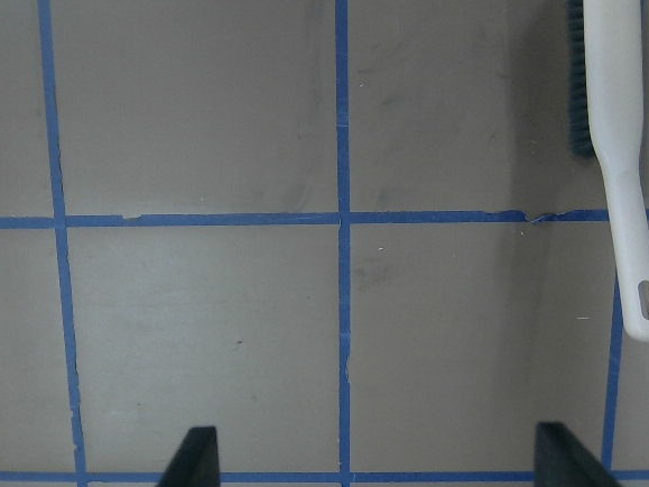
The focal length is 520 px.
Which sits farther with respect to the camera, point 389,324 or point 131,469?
point 131,469

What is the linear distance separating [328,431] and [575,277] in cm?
25.8

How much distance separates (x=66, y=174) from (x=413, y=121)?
29.7cm

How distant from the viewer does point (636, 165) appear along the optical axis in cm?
36.9

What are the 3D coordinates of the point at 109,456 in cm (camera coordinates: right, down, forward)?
(-20.0, 19.7, 48.6)

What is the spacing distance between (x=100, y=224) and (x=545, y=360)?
407 millimetres

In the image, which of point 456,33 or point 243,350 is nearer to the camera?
point 456,33

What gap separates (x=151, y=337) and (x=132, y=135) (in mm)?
177

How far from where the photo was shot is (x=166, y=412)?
0.477 m

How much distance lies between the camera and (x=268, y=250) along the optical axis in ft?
1.478

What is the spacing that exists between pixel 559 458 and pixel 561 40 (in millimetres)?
384

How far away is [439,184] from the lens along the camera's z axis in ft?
1.430

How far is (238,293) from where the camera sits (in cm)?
45.7

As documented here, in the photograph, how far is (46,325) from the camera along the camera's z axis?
0.470 meters

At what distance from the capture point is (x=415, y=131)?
16.94 inches

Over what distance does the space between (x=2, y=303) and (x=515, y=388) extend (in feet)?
1.521

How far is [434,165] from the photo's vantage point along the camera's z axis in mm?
433

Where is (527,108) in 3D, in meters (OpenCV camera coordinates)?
(0.168, -0.112, 0.423)

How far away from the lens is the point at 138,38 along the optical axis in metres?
0.429

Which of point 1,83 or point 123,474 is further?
point 123,474

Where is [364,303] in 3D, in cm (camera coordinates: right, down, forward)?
(3.5, 5.3, 45.4)
